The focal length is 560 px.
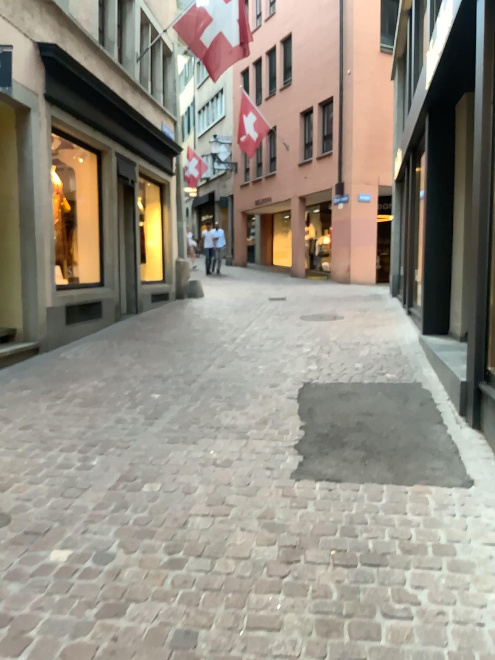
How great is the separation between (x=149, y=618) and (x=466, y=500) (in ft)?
5.21

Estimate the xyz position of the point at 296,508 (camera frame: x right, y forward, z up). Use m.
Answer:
(0.24, 2.65, -0.88)

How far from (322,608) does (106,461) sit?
1733mm

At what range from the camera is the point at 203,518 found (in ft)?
8.46

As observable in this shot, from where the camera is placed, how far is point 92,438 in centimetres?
363

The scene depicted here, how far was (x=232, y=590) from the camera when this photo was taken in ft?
6.68

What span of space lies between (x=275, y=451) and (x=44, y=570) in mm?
1520

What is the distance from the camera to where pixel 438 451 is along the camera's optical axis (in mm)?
3250

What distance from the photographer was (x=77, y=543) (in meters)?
2.40

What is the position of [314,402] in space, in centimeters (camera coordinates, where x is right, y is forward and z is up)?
(53, 432, -62)

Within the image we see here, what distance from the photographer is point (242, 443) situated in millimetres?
3490

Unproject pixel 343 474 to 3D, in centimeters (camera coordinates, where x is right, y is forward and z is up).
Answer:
(52, 300, -82)

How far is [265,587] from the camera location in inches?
80.5

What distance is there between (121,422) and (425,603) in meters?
2.52

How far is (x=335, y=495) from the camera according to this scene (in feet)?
9.06

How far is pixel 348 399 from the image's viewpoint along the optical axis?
4.36 metres

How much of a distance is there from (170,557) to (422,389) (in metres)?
2.87
